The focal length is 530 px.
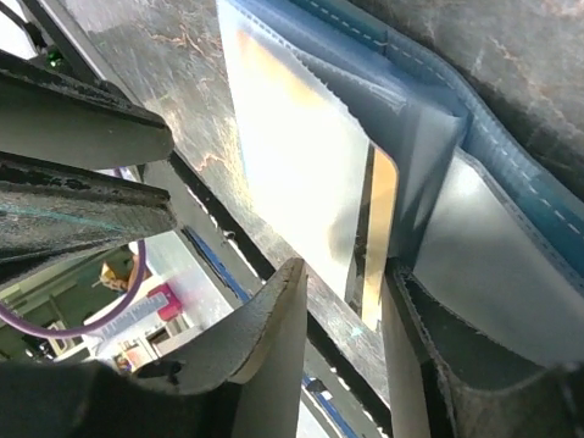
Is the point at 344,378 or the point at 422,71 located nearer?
the point at 422,71

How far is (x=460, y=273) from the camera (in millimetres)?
118

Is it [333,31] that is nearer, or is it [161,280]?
[333,31]

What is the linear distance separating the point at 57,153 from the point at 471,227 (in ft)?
0.325

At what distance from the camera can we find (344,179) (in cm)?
12.4

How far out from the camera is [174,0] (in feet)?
0.663

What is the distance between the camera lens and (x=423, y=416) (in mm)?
66

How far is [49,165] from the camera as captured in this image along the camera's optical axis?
111 millimetres

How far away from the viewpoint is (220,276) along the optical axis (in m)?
0.391

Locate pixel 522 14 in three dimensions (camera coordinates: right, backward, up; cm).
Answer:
(3.7, -8.0, 3.3)

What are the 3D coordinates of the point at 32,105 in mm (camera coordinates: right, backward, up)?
(-56, -121, 25)

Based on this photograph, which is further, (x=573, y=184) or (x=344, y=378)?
(x=344, y=378)

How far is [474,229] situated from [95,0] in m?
0.274

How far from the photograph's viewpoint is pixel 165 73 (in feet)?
0.867

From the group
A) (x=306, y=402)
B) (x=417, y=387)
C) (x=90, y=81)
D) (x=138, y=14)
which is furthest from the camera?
(x=90, y=81)

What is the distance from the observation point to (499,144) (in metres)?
0.096

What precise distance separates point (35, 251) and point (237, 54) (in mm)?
67

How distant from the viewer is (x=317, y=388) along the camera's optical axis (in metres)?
0.335

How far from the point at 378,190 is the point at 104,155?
71 millimetres

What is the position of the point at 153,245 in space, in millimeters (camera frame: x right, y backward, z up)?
(-161, -642, -31)

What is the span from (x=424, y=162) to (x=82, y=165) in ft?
0.284

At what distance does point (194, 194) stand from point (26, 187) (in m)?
0.241

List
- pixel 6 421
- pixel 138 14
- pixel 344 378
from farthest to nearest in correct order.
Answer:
pixel 344 378
pixel 138 14
pixel 6 421
